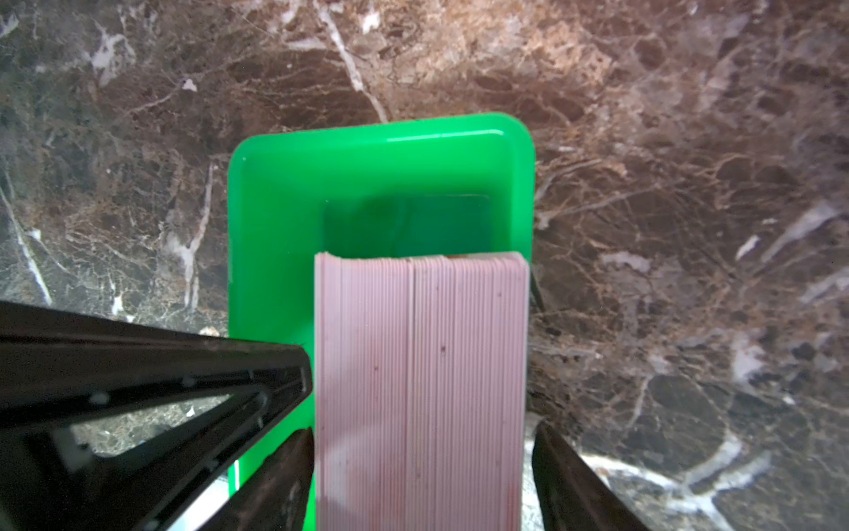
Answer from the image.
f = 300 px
Where do I need to move, side to side and up and down, to be pointing at the credit cards at column 420, row 390? Measure in m. Round it. Left by 0.00 m, up by 0.03 m.
